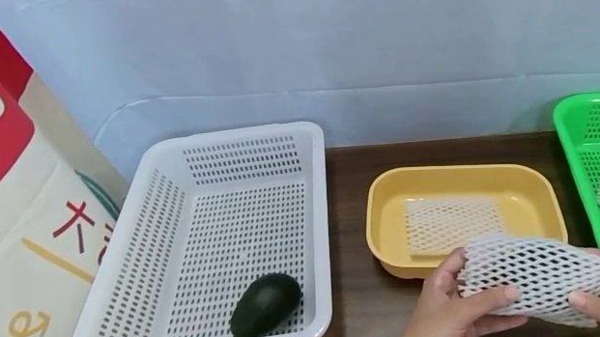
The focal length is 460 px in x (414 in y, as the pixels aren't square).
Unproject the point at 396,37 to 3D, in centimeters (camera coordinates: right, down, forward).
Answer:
(12.6, -19.3, 58.7)

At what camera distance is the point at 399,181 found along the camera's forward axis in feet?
2.153

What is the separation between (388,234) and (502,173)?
0.621ft

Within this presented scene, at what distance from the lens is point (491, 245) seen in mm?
420

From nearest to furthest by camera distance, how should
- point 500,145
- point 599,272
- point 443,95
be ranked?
point 599,272, point 443,95, point 500,145

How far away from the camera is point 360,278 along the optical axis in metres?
0.650

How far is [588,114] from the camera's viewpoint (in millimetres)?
646

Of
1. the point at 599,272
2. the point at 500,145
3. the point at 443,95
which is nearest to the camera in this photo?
the point at 599,272

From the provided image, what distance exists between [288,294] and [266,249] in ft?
0.364

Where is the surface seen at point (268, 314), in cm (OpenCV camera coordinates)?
(-3.3, 18.5, 59.0)

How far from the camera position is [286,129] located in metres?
0.727

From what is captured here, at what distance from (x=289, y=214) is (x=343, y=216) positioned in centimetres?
8.2

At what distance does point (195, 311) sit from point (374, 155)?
374 millimetres

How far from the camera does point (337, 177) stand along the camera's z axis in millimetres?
776

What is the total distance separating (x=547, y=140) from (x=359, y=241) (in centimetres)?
36.2

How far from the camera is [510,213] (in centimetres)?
62.6

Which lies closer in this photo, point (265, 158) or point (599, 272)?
point (599, 272)

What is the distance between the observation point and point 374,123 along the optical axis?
744 mm

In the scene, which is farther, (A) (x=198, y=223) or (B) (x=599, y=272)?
(A) (x=198, y=223)

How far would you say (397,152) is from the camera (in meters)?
0.819

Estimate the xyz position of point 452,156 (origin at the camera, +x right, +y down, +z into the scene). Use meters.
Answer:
(0.261, -0.020, 0.774)

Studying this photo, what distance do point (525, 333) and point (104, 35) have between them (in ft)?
2.241

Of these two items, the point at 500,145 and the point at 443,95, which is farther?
the point at 500,145
